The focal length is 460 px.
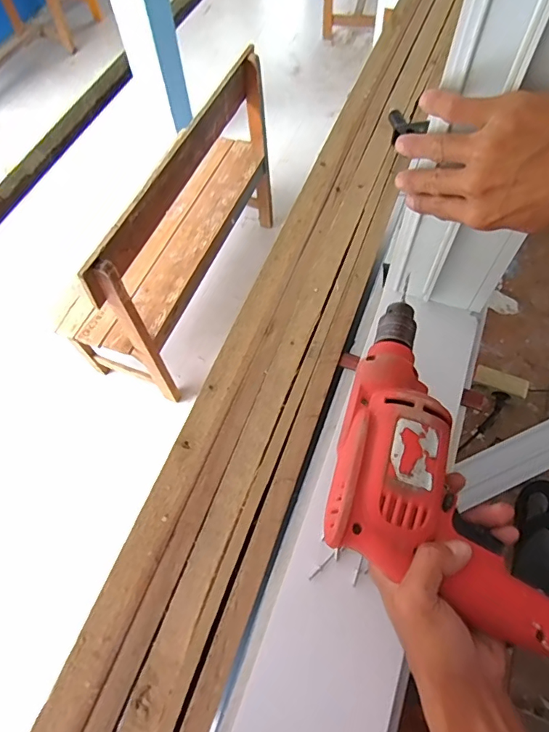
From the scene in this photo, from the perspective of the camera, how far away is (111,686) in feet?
1.235

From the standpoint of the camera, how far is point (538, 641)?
0.936 ft

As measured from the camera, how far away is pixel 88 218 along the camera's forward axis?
2472 mm

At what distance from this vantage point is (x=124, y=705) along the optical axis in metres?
0.374

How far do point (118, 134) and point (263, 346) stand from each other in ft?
7.634

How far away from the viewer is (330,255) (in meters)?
0.576

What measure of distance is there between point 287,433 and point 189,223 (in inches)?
53.42

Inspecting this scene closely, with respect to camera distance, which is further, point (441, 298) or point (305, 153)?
point (305, 153)

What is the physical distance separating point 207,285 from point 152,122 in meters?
1.056

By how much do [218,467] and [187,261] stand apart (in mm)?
1237

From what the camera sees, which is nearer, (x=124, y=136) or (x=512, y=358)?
(x=512, y=358)

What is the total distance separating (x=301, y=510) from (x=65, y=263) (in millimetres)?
2435

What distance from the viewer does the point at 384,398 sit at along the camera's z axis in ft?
1.127

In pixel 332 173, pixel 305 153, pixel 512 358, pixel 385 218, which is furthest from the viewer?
pixel 305 153

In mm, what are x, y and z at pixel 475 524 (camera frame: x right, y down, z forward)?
(141, 111, 325)

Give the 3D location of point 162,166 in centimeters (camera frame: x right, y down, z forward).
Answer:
(-31.7, -56.3, 130.6)

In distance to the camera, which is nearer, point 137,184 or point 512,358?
point 512,358

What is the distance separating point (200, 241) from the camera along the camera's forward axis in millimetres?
1622

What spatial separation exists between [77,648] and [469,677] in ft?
1.036

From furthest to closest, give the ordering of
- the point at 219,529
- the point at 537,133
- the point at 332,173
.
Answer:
the point at 332,173, the point at 219,529, the point at 537,133

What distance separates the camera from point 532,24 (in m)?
0.248

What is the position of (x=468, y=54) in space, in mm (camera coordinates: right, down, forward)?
(119, -191, 285)

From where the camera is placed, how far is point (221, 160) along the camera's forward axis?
178.9 centimetres
